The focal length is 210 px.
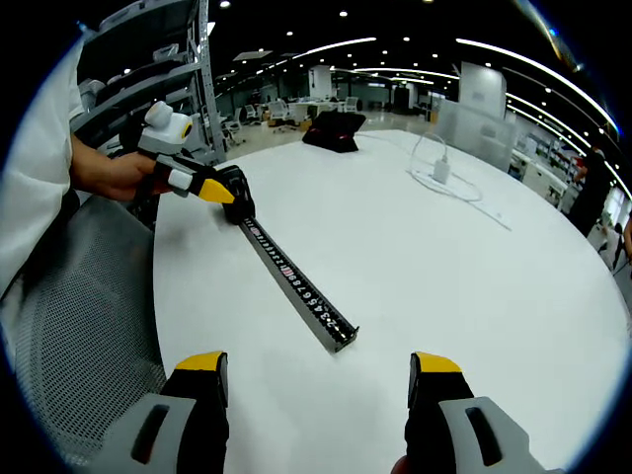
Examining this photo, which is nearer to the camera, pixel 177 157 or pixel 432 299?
pixel 432 299

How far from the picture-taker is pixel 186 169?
225 mm

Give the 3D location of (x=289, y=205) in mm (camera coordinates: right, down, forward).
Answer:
(-49, -75, 343)

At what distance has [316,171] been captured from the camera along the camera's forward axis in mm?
444

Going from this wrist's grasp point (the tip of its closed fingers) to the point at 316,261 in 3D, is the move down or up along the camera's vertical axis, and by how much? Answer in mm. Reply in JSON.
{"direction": "up", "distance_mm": 49}

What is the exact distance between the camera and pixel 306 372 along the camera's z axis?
16.0 centimetres

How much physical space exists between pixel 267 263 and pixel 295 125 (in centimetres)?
444.3

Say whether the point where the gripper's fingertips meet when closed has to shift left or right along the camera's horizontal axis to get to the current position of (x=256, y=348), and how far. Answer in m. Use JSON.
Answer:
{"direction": "left", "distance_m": 0.063}

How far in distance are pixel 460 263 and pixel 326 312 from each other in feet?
0.639

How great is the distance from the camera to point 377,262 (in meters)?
0.247

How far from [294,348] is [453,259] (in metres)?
0.230

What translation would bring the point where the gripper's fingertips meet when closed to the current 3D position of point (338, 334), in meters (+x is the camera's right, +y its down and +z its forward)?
(0.013, 0.013, 0.052)

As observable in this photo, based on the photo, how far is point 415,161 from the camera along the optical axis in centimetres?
49.1

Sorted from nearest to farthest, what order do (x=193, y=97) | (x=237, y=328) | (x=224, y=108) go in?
(x=237, y=328), (x=193, y=97), (x=224, y=108)

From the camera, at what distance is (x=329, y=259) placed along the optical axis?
10.01 inches

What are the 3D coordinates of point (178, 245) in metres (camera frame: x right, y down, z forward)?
(-0.232, -0.009, 0.288)

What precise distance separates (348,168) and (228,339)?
0.414m

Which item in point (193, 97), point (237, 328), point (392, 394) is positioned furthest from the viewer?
point (193, 97)

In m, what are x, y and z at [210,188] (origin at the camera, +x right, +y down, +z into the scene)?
(-0.146, -0.085, 0.247)

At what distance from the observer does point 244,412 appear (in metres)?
0.130

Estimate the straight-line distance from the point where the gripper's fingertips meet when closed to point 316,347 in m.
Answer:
0.058

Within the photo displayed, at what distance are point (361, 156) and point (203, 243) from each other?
1.421 ft

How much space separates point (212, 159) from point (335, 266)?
1.208 m

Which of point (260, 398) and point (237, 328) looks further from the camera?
point (237, 328)

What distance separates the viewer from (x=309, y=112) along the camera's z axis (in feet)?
11.878

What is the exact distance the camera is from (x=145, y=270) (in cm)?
27.1

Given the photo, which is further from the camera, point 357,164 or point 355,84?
point 355,84
